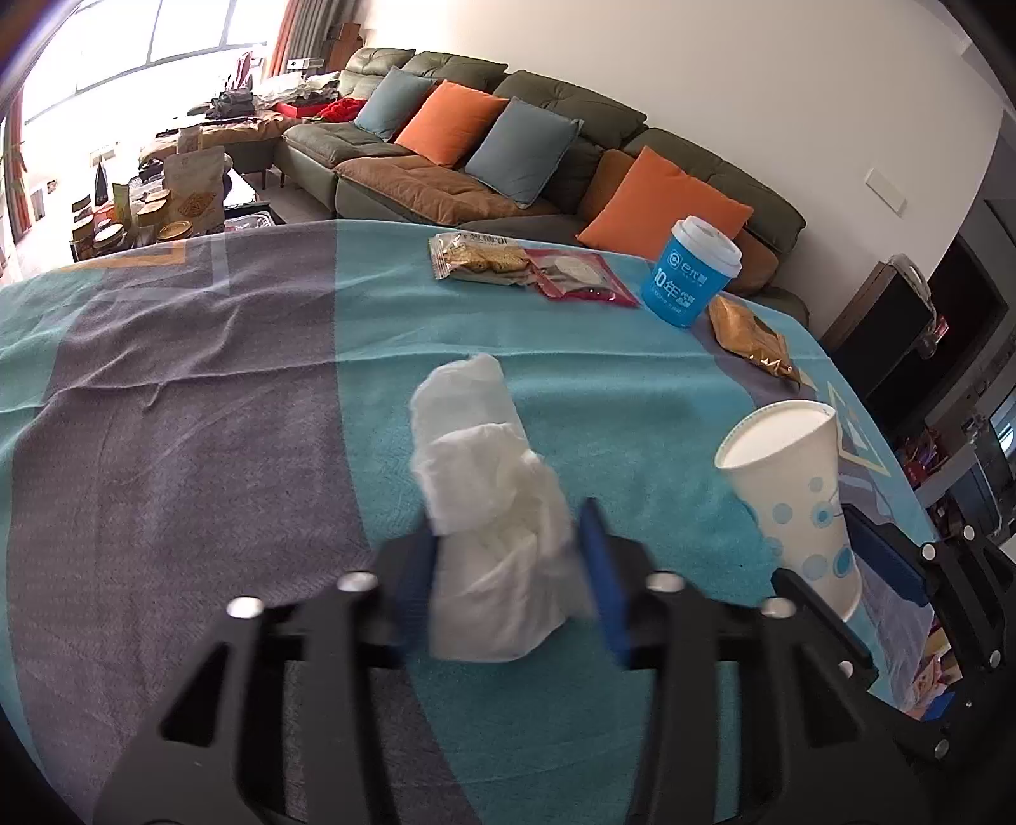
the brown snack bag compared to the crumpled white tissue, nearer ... The crumpled white tissue
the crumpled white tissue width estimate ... 1.6 inches
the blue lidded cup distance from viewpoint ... 9.6 inches
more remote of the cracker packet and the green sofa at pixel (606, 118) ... The green sofa
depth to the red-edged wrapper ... 10.2 inches
